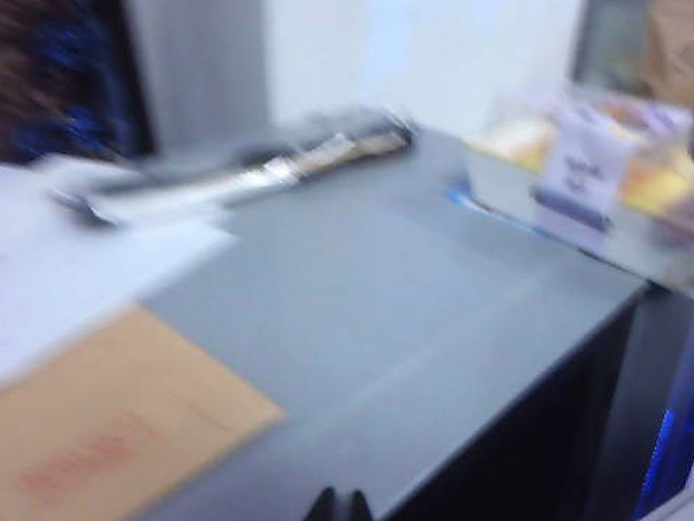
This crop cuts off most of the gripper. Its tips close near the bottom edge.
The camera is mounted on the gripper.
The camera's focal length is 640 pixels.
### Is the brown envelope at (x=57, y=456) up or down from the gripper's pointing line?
down

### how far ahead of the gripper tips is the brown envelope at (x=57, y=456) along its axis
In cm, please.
~6.8 centimeters

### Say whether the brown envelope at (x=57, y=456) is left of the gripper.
yes

